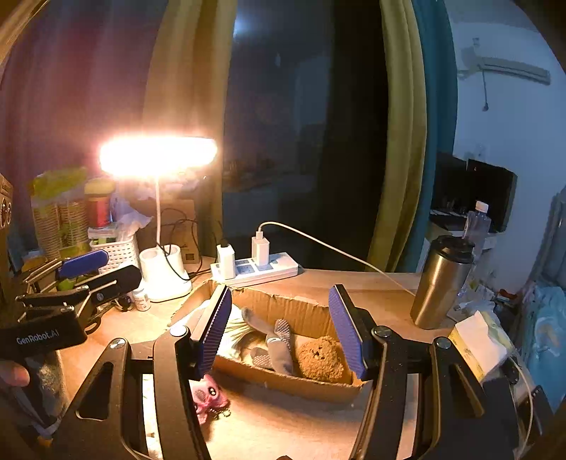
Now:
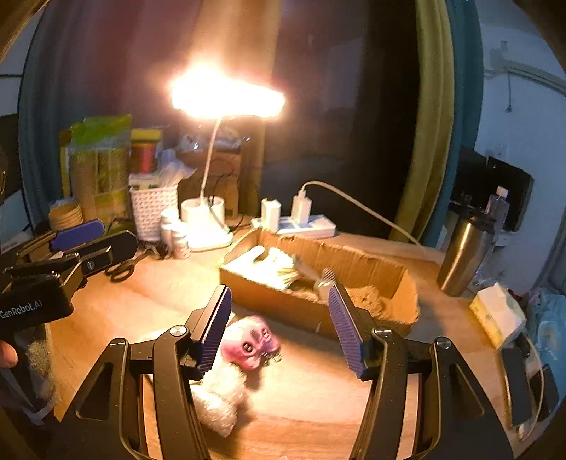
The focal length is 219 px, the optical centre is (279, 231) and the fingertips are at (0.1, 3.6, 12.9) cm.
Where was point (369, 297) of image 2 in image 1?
[321, 351]
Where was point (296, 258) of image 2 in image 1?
[246, 312]
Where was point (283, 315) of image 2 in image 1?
[229, 374]
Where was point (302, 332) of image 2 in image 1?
[252, 386]
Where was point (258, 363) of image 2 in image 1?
[205, 419]
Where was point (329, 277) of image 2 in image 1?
[282, 329]
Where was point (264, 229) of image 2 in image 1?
[215, 281]
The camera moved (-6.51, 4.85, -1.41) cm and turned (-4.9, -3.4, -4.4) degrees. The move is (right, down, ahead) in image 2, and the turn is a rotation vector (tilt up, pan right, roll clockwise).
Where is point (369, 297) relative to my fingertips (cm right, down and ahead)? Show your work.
Same point in image 1: (321, 351)
Lens distortion: too large to triangulate
Depth: about 27.8 cm
Right of the camera: about 12.5 cm
Down from the camera: about 9.3 cm
Offset = (right, down, depth) - fingertips = (12.5, 9.3, 27.8) - (0.1, 3.6, 12.9) = (12.4, 5.7, 14.9) cm
If I closed now, would that point be between the fingertips? no
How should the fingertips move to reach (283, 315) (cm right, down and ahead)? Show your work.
Same point in image 1: (229, 374)
Lens distortion: too large to triangulate
Depth: about 26.4 cm
Right of the camera: about 0.4 cm
Down from the camera: about 10.7 cm
Offset = (right, down, depth) - fingertips = (0.4, 10.7, 26.4) - (0.1, 3.6, 12.9) = (0.3, 7.1, 13.5) cm
If I closed now, would that point be between the fingertips? no
